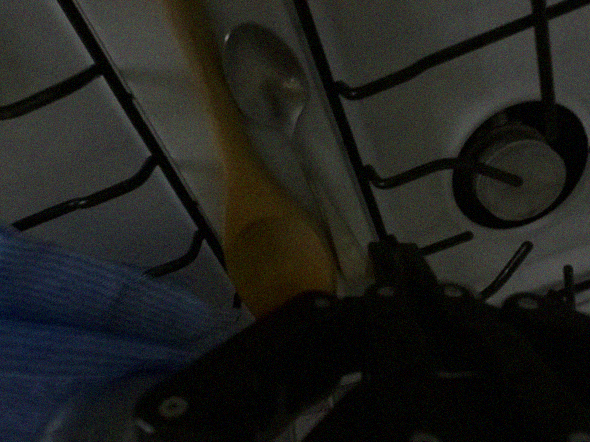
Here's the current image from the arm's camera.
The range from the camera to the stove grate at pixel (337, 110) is 28 centimeters.
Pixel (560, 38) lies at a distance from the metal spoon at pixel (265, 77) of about 20 centimeters.
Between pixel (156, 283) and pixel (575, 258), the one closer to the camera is pixel (156, 283).
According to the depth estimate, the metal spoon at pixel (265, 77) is 25 centimeters from the camera.
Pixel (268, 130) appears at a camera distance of 26 centimeters.
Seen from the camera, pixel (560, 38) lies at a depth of 29 centimeters.
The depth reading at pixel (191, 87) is 25 centimeters.
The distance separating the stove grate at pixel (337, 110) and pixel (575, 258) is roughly 26 centimeters.
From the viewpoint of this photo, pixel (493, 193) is 32 centimeters away.
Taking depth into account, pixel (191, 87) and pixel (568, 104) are 25 centimeters apart.
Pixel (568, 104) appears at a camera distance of 31 centimeters.
